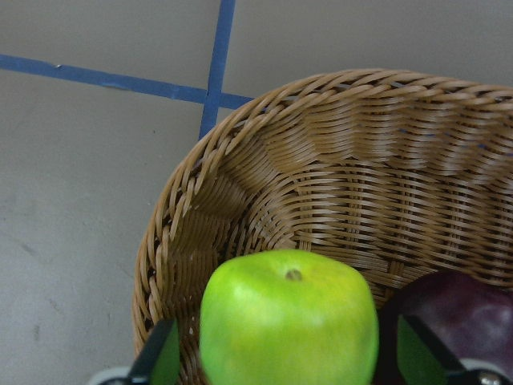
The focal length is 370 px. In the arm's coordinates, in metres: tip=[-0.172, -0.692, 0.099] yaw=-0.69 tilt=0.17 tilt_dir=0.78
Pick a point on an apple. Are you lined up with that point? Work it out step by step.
Apple: at (289, 316)
Going straight down, the gripper lands at: (285, 326)
Gap right in the image ≈ 0.002 m
Gap up in the image ≈ 0.005 m
Image right, in the arm's axes = (cos(yaw), sin(yaw)) = (cos(-0.69), sin(-0.69)) = (0.771, -0.637)
Image up, in the arm's axes = (-sin(yaw), cos(yaw)) = (0.637, 0.771)
Move = gap right × image right + gap up × image up = 0.002 × (0.771, -0.637) + 0.005 × (0.637, 0.771) = (0.005, 0.003) m
Target = tip + move = (-0.172, -0.692) + (0.005, 0.003) = (-0.167, -0.689) m
Distance to move = √(0.005² + 0.003²) = 0.006 m
Lined up (within 0.02 m)? 0.006 < 0.02, so yes
